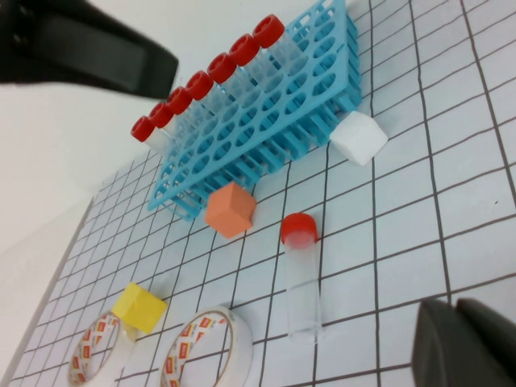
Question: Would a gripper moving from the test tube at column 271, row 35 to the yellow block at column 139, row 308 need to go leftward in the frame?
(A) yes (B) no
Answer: (A)

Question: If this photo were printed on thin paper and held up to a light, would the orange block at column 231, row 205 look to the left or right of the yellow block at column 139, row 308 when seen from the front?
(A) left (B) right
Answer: (B)

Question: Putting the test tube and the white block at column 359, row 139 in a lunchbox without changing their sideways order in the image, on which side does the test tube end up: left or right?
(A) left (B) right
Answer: (A)

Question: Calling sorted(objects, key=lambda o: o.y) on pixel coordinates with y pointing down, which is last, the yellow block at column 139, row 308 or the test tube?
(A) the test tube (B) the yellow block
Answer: (B)

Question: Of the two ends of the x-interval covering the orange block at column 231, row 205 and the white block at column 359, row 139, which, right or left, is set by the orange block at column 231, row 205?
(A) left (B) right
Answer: (A)

